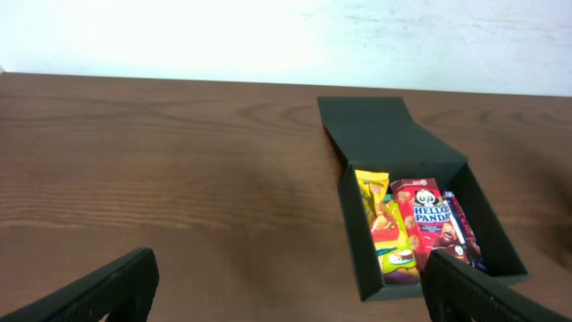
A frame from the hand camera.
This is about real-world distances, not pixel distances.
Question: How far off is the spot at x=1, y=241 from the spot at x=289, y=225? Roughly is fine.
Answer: 41 cm

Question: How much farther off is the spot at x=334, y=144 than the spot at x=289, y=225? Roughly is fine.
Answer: 11 cm

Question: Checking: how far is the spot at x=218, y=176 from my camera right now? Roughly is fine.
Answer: 50 cm

